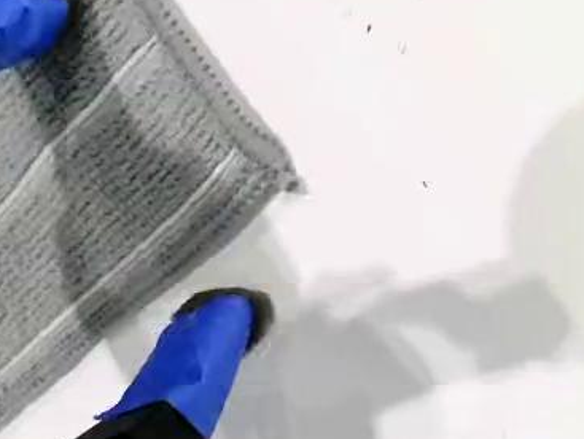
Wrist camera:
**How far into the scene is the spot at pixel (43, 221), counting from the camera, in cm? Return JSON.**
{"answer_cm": 14.8}

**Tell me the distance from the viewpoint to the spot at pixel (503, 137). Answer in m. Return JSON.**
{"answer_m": 0.117}

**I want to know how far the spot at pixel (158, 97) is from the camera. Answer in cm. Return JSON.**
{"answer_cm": 13.3}

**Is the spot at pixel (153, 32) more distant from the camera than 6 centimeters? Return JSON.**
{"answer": true}

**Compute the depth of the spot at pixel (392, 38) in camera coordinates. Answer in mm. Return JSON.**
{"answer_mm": 119}

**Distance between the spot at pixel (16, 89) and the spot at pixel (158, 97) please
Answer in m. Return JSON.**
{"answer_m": 0.031}

